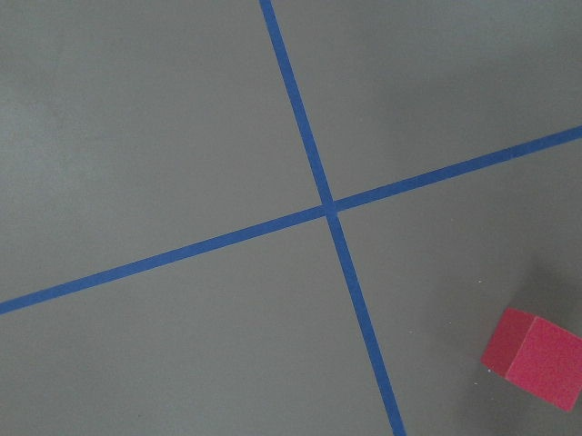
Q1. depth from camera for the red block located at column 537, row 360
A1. roughly 29.7 centimetres

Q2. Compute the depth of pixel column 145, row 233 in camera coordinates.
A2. roughly 37.6 centimetres

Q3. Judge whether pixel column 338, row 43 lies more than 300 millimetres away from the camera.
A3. yes

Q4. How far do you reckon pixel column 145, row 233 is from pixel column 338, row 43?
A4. roughly 24.2 centimetres

